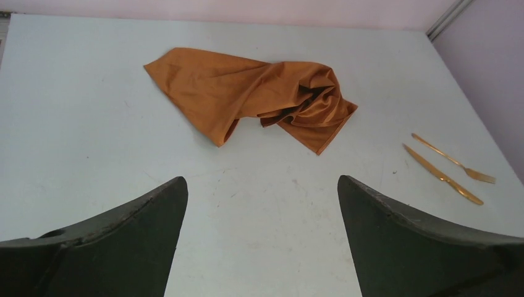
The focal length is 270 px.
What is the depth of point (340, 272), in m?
0.461
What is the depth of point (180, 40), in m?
0.604
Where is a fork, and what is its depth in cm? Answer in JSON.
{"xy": [453, 159], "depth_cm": 64.0}
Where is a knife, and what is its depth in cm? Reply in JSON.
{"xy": [442, 175], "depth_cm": 60.7}
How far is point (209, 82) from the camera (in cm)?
56.8
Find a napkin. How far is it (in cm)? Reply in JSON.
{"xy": [254, 96], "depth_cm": 54.4}
